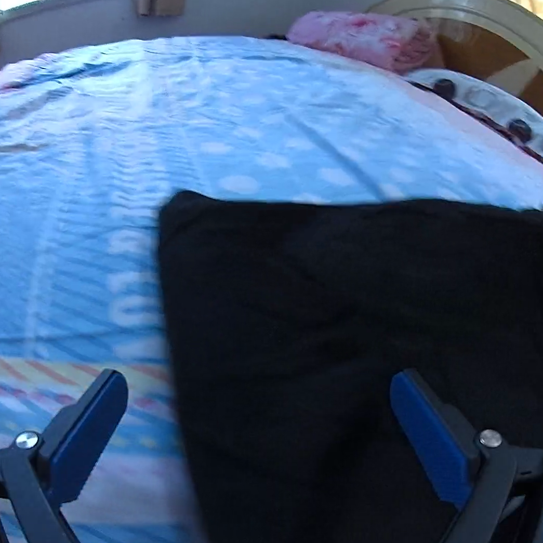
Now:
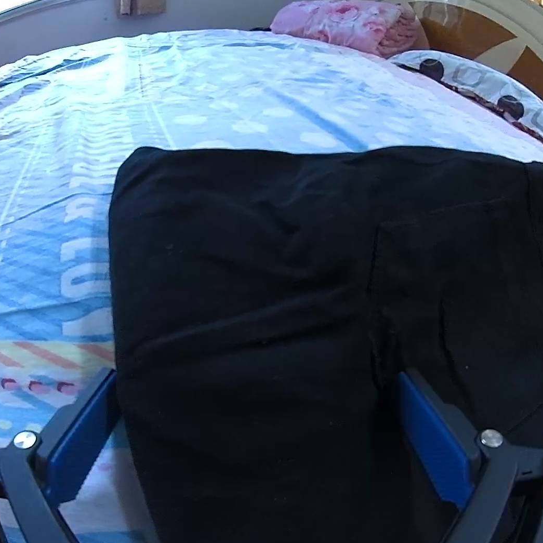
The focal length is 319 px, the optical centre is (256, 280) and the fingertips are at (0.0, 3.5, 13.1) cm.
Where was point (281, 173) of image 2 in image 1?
[309, 225]
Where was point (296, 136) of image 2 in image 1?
[316, 173]
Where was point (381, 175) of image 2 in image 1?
[394, 226]
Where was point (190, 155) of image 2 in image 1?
[230, 206]
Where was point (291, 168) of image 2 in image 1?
[317, 220]
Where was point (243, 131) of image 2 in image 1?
[268, 166]
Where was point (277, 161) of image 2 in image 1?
[305, 212]
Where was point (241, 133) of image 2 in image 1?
[266, 168]
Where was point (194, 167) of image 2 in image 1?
[233, 216]
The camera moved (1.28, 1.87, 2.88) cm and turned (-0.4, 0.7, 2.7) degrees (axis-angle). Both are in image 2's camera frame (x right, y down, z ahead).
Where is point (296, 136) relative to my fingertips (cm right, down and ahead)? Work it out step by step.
Same point in image 1: (316, 173)
Lens distortion: too large to triangulate
Estimated depth ≈ 24.5 cm
Right of the camera ≈ 3.3 cm
Down from the camera ≈ -11.9 cm
From the fingertips = (right, down, depth) − fingertips = (3.3, -11.9, 24.5) − (0.0, 3.5, 13.1) = (3.3, -15.4, 11.4) cm
Between the fingers? no
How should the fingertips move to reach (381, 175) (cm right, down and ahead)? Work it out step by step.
Same point in image 1: (394, 226)
Lens distortion: too large to triangulate
Estimated depth ≈ 13.9 cm
Right of the camera ≈ 6.0 cm
Down from the camera ≈ -5.0 cm
From the fingertips = (right, down, depth) − fingertips = (6.0, -5.0, 13.9) − (0.0, 3.5, 13.1) = (6.0, -8.5, 0.8) cm
Between the fingers? no
